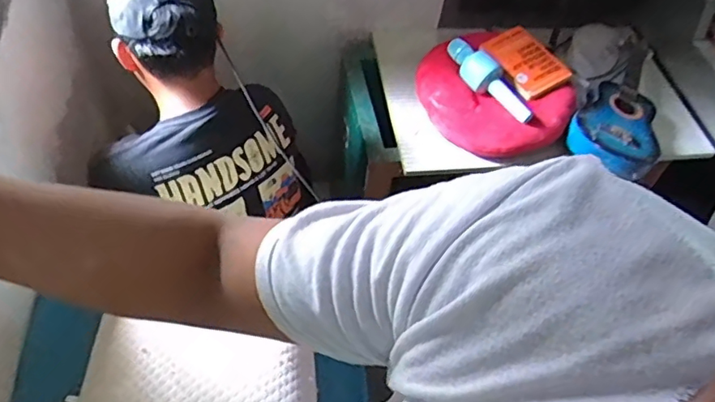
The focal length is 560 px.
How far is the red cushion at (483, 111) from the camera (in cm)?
131.5
